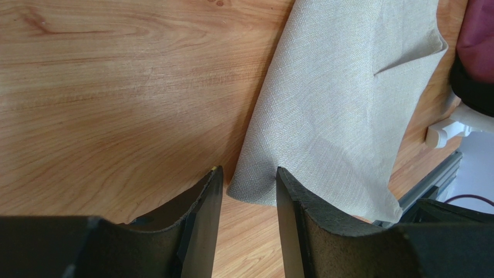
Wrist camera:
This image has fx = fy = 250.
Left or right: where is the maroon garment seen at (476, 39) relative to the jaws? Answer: right
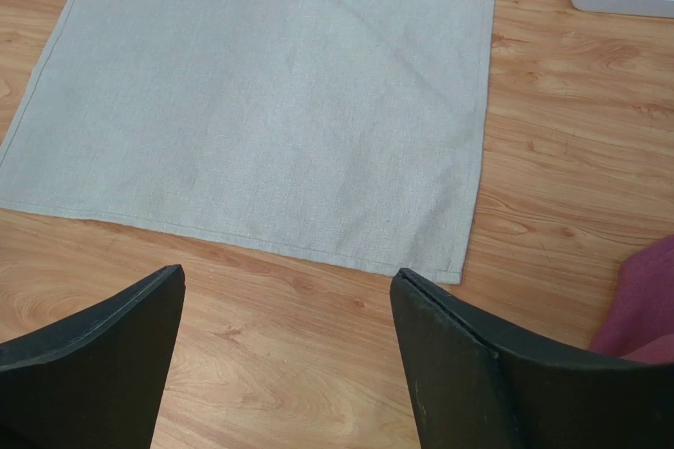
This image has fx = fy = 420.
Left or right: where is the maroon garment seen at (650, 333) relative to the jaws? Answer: right
